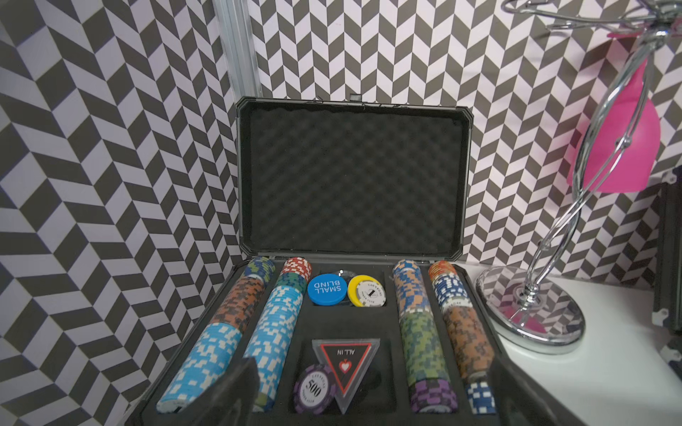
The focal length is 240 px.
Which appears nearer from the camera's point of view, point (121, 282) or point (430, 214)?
point (121, 282)

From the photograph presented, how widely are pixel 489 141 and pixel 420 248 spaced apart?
0.660 ft

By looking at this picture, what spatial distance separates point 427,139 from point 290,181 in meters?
0.222

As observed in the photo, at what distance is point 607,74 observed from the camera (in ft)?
1.063

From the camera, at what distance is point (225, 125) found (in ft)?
1.279

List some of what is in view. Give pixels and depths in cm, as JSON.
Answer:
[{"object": "large dark-grey case", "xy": [351, 176], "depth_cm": 37.7}]

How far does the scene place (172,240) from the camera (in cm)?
31.1

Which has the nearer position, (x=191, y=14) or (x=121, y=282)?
(x=121, y=282)

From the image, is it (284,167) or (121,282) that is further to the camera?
(284,167)

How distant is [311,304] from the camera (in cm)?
30.0

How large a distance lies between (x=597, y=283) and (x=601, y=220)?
115 millimetres

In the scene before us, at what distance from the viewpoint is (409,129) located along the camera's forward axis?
14.44 inches

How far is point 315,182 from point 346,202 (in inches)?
2.31

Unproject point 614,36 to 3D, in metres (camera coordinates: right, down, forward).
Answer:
(0.335, -0.220, 0.301)

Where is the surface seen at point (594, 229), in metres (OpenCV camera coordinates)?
(0.424, 0.013, 0.413)

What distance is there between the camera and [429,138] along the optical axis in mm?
369

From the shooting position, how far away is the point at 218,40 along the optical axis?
1.192 feet

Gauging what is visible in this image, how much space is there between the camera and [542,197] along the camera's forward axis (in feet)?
1.344
